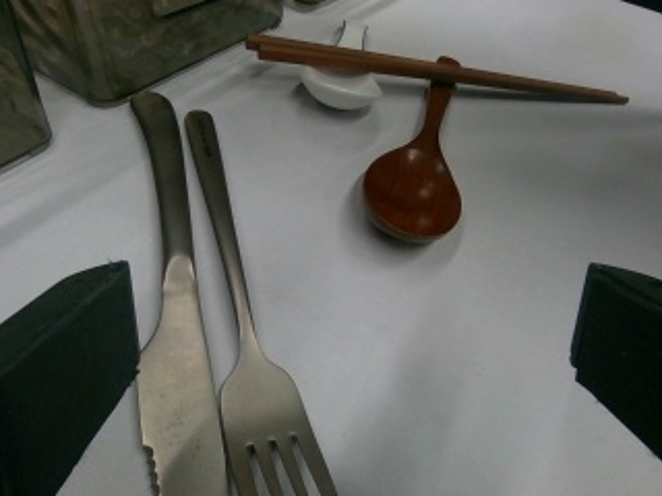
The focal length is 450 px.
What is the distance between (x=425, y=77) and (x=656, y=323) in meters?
0.220

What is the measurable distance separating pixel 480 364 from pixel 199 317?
94 millimetres

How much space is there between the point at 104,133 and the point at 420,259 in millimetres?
147

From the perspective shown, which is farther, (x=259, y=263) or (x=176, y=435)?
(x=259, y=263)

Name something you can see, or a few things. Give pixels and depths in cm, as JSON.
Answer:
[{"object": "wooden spoon", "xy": [412, 191], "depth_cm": 18.8}, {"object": "white holder", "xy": [342, 87], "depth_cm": 22.7}, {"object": "fork", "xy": [261, 391], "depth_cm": 13.0}, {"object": "steel knife", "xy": [176, 342], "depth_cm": 13.5}]

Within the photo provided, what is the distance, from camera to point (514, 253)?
19.1 cm

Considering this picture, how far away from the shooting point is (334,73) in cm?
23.9

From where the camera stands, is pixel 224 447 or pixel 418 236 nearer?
pixel 224 447

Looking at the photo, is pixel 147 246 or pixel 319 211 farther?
pixel 319 211

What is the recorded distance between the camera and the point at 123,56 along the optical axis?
197 millimetres

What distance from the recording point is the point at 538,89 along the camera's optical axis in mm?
284

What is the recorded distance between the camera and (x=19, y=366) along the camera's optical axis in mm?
54

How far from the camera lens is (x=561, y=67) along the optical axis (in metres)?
0.331

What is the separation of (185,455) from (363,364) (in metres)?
0.058

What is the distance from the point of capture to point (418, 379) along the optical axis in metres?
0.144

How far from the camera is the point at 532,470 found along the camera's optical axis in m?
0.132

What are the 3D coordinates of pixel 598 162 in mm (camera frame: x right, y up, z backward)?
(148, 47, -252)

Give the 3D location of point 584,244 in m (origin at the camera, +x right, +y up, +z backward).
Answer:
(0.113, 0.001, -0.204)
